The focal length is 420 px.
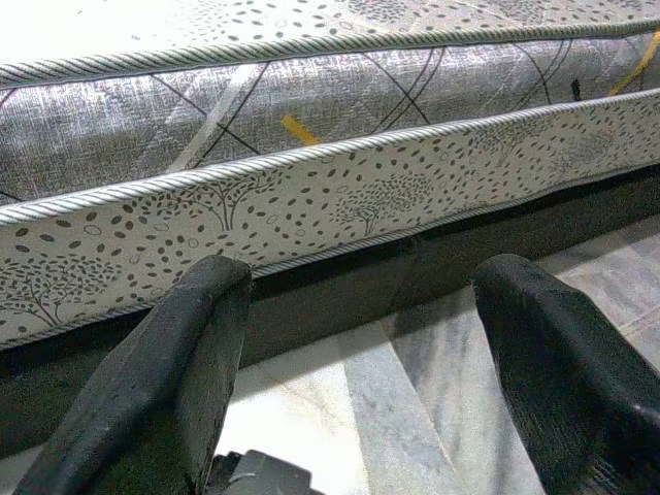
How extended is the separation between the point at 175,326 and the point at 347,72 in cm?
26.1

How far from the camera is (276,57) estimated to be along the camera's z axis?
27.2 centimetres

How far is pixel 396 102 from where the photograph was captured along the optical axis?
1.034ft

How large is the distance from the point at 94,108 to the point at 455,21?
28.1 cm

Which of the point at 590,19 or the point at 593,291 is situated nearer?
the point at 590,19

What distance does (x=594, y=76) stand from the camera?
40.6cm

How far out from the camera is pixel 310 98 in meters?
0.284

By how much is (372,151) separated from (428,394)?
0.408m

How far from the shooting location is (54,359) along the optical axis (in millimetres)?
344

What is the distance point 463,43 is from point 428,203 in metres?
0.151

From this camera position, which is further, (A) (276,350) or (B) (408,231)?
(A) (276,350)

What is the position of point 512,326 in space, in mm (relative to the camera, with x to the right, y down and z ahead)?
(37, 16, 84)

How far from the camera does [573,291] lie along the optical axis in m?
0.076

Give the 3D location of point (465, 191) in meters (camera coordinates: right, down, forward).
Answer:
(0.142, -0.056, 0.440)

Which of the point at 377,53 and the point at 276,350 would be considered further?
the point at 276,350

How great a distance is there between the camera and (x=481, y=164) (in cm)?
41.1

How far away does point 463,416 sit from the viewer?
58.9 cm
